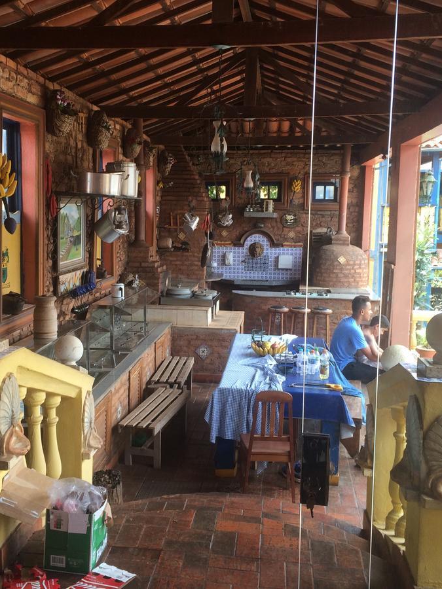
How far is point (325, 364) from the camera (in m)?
5.359
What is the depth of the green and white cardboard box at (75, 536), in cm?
245.5
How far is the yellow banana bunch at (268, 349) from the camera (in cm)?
584.8
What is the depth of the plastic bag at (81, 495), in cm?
254.9
